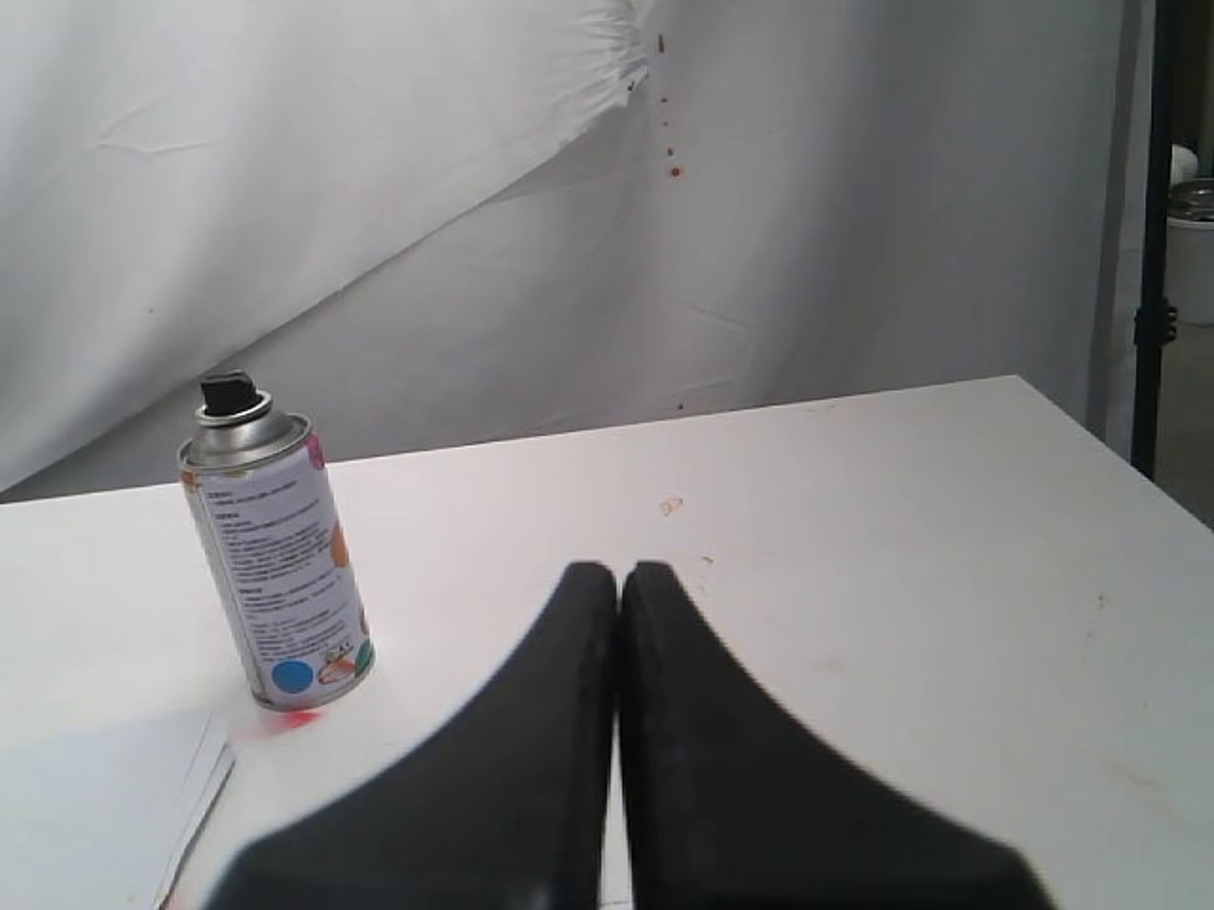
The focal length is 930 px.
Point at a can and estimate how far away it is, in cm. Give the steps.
Location: (277, 550)
Opposite edges: (223, 373), (322, 703)
Span in the image = √((322 - 223)² + (703 - 373)²) = 345 px
Physical span ≈ 16.3 cm
Depth = focal length × physical span / span in the image = 930 × 16.3 / 345 = 43.9 cm
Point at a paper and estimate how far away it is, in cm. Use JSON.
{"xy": [95, 818], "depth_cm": 39.8}
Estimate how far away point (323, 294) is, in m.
0.940
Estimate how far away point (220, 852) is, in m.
0.374
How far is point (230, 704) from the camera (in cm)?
46.0
